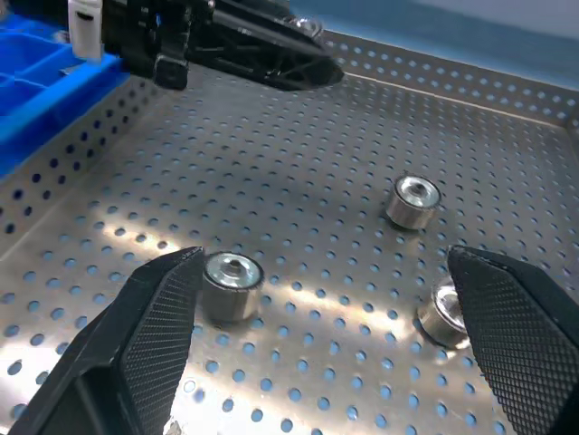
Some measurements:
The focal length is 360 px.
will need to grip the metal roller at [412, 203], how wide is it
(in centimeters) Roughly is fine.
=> 4 cm
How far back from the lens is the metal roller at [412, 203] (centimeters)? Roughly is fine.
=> 27 cm
